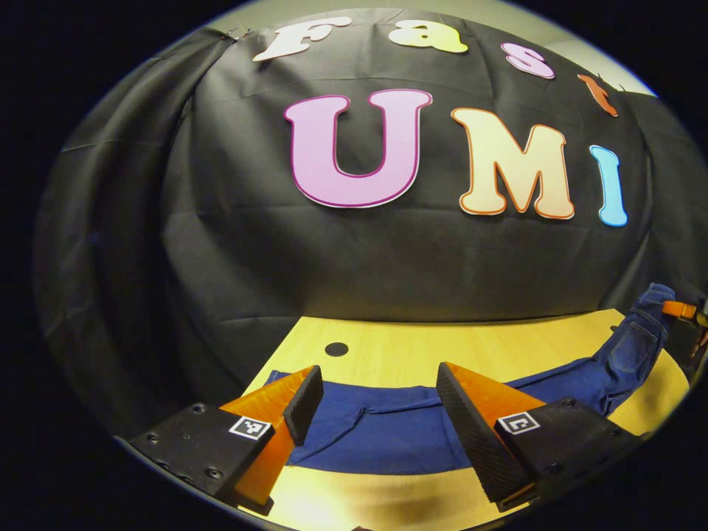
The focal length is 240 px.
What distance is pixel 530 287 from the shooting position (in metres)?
0.493

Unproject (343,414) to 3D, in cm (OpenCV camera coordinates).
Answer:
(-2.4, 27.3, 31.1)

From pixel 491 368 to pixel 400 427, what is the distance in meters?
0.250

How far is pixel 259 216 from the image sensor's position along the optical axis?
52.7 centimetres

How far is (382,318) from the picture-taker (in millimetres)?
612

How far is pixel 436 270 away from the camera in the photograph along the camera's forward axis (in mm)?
520

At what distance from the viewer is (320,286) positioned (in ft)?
1.942

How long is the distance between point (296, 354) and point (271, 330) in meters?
0.201

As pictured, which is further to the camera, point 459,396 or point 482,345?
point 482,345

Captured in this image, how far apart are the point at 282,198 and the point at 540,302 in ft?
2.452

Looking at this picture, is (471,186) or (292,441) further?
(471,186)

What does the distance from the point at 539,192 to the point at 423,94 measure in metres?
0.375

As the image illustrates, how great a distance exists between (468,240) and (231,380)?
0.951 meters

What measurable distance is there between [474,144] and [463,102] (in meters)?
0.129

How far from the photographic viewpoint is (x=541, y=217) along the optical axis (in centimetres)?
42.8

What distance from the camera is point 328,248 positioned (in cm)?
54.1

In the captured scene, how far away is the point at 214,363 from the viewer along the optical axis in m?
0.680

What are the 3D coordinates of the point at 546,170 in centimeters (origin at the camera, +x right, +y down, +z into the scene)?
(45.3, -26.8, 38.4)

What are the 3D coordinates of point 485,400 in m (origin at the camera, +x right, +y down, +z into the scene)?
(0.061, 0.073, 0.082)

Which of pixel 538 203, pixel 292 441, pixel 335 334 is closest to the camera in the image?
pixel 292 441

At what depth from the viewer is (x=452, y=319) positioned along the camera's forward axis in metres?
0.574

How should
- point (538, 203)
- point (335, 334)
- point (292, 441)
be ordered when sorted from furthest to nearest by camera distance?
1. point (335, 334)
2. point (538, 203)
3. point (292, 441)
